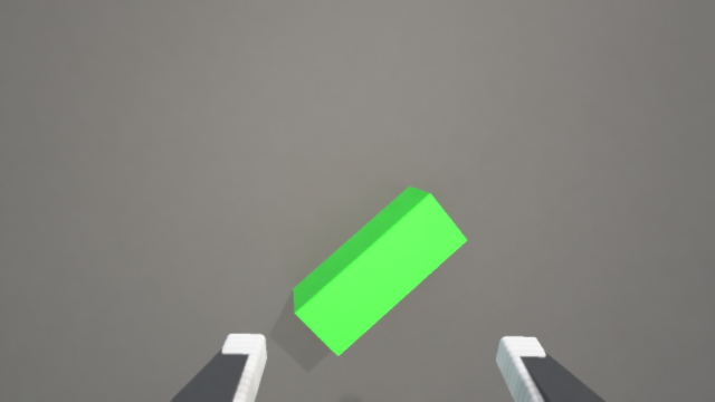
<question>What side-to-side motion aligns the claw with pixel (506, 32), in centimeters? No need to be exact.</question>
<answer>right by 7</answer>
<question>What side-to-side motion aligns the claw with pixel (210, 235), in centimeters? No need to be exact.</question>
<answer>left by 8</answer>
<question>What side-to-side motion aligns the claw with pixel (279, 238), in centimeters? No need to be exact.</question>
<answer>left by 5</answer>
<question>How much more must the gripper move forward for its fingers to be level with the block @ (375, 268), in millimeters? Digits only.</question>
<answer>51</answer>
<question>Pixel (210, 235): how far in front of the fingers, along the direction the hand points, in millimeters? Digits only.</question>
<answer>69</answer>
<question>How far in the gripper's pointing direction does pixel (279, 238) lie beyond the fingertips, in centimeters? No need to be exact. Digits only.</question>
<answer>7</answer>
